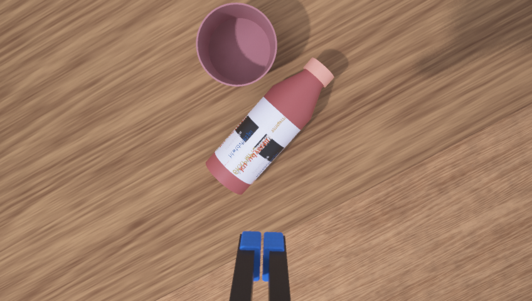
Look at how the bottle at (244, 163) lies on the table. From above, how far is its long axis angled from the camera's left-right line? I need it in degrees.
around 48°
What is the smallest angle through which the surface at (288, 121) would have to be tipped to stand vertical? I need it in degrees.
around 74°
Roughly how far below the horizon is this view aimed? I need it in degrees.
around 79°
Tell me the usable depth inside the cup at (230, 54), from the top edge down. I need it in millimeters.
around 53 mm
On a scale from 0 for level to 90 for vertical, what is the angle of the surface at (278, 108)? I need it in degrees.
around 20°
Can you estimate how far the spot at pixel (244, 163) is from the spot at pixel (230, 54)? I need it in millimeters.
around 116 mm
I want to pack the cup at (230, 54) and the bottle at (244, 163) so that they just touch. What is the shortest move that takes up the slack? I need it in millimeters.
around 15 mm
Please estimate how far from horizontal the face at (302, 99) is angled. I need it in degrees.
around 25°
